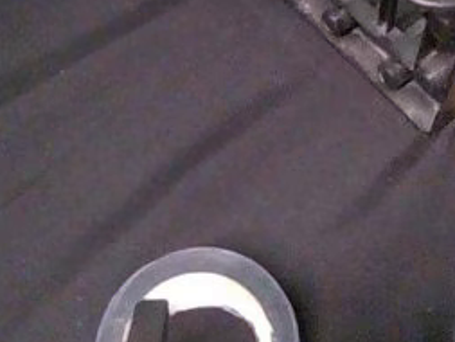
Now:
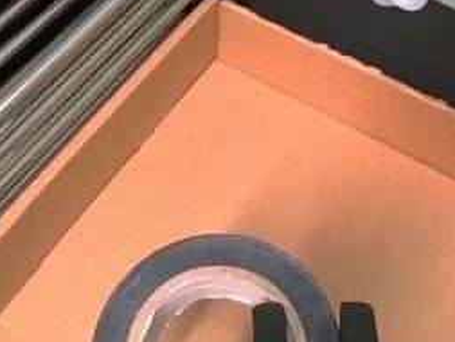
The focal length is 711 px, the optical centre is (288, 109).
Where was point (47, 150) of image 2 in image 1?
out of view
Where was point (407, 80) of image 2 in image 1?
out of view
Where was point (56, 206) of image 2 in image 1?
out of view
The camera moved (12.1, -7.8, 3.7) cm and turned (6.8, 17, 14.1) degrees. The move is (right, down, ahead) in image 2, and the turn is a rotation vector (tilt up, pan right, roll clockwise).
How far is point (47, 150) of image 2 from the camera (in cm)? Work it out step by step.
Match in image 1: out of view, so can't triangulate
Depth ≈ 25.6 cm
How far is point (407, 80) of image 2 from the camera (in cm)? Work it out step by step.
Match in image 1: out of view, so can't triangulate
Depth ≈ 35.2 cm
